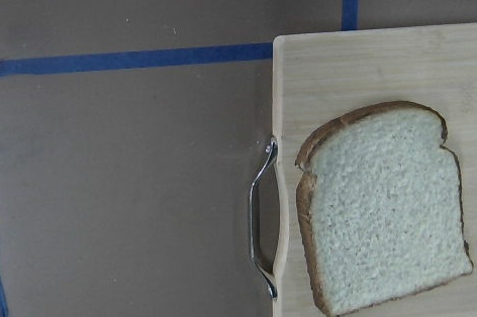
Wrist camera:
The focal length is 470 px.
> Getting the cutting board at (x=453, y=69) to the bread means moving it which way on screen, right or left?
left
> Is the bread too wide for the robot's fingers, which open to 0.048 m?
yes
> To get the cutting board at (x=453, y=69) onto the bread, is the required image direction down or up?
down
